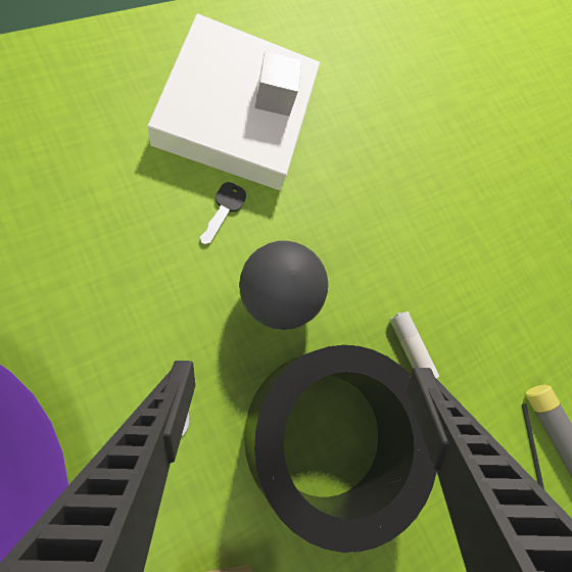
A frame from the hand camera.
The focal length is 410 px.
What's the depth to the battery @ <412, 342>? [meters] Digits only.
0.284
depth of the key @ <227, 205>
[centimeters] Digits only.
29.2
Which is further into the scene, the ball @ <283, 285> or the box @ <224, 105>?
box
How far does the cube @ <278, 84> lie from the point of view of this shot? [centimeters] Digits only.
27.1
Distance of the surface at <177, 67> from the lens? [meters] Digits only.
0.289
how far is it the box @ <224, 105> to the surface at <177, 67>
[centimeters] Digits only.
4.3
